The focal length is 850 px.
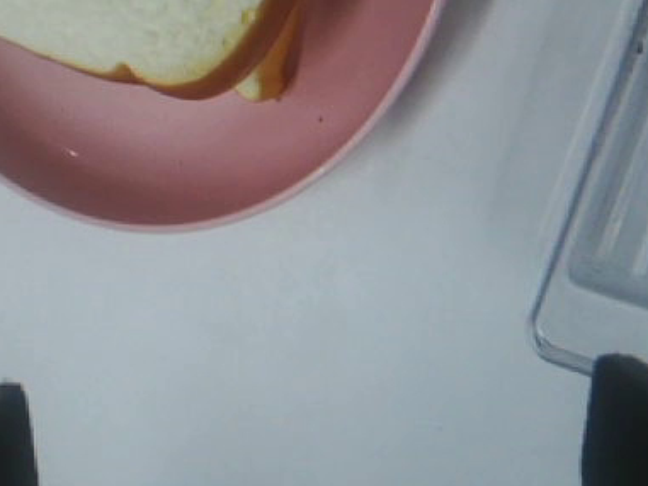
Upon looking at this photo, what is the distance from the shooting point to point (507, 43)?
0.26 metres

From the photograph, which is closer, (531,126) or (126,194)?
(531,126)

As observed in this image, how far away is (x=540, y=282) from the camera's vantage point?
27.8 cm

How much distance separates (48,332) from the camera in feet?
1.11

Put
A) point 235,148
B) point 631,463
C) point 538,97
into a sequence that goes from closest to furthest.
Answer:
point 631,463 → point 538,97 → point 235,148

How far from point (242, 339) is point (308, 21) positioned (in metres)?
0.12

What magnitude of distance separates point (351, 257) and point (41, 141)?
0.12 m

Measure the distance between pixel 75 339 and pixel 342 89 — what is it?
6.03 inches

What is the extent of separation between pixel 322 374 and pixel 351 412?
0.67 inches

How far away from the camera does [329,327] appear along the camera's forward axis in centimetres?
30.4

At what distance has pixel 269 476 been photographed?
1.073ft

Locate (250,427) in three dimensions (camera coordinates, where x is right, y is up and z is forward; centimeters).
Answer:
(-2.8, -7.0, 32.4)

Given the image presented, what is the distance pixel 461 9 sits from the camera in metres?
0.26

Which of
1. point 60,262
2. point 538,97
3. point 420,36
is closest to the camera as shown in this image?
point 420,36

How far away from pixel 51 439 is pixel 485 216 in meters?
0.20

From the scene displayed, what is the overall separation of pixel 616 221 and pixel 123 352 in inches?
7.38

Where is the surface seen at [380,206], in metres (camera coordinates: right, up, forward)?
(0.019, 0.012, 0.287)

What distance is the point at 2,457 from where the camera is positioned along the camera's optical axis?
4.24 inches

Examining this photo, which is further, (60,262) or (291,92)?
(60,262)

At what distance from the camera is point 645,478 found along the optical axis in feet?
0.34

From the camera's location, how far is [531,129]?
0.873 ft

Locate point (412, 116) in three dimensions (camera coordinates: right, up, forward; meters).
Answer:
(0.029, 0.041, 0.275)

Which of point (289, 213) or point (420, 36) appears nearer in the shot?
point (420, 36)
